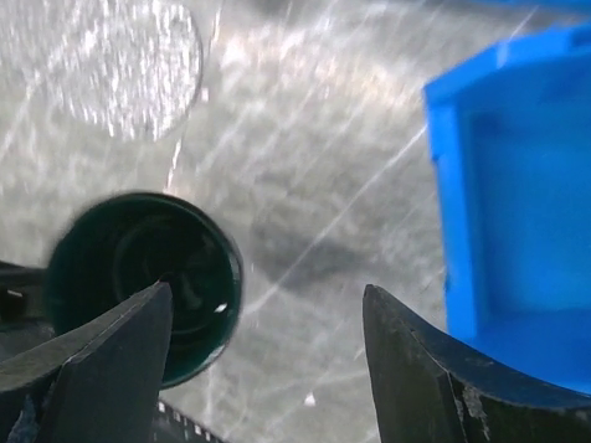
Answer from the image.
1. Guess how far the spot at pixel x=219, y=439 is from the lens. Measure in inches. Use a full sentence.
The distance between the lens and the spot at pixel x=219, y=439 is 15.6 in.
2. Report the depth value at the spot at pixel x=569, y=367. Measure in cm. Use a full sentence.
The spot at pixel x=569, y=367 has a depth from the camera of 21.4 cm.
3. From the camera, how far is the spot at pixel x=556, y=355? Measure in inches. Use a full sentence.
The z-distance from the camera to the spot at pixel x=556, y=355 is 9.1 in.
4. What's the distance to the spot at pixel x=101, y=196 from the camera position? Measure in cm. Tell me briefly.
The spot at pixel x=101, y=196 sits 42.0 cm from the camera.
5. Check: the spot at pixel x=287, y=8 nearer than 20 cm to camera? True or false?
false
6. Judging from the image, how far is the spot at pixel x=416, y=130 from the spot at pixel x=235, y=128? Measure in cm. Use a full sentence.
The distance of the spot at pixel x=416, y=130 from the spot at pixel x=235, y=128 is about 13.3 cm.
